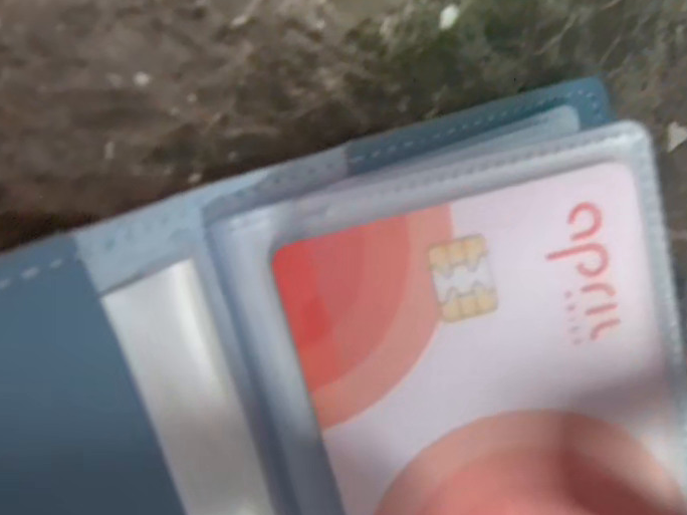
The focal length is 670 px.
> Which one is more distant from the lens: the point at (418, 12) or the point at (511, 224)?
The point at (418, 12)
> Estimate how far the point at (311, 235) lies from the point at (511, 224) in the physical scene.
Roughly 27 mm
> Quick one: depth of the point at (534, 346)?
Roughly 91 mm
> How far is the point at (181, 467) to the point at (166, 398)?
Roughly 9 mm
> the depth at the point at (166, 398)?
Roughly 98 mm
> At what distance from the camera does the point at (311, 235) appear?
Roughly 95 mm
